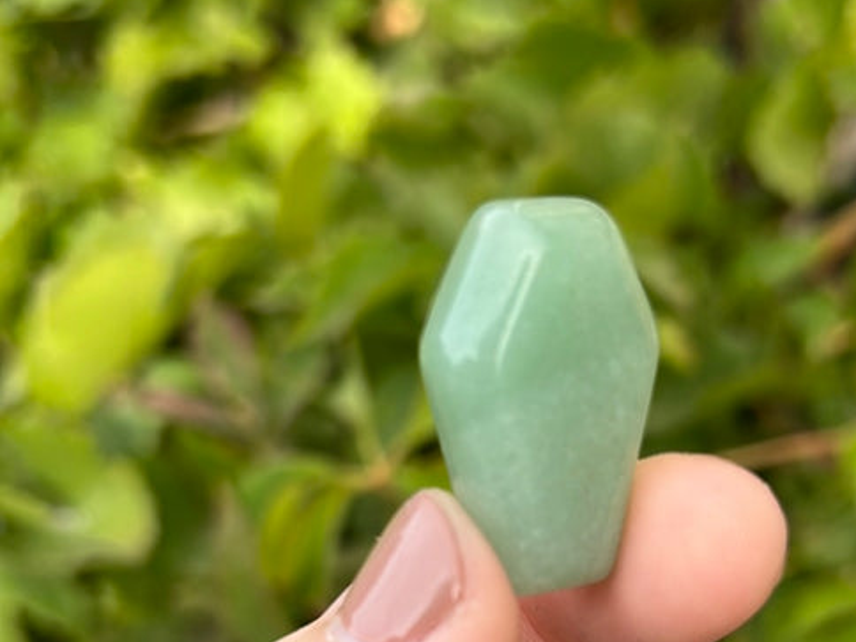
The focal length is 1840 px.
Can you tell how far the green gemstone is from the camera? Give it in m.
0.141
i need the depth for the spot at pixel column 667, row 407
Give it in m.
0.206
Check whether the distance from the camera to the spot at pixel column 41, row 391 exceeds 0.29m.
no
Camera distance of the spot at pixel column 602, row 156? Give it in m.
0.202
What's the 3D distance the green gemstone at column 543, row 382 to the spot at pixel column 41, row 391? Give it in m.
0.077
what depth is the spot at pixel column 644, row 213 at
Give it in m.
0.200
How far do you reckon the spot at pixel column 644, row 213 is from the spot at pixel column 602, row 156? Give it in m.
0.008
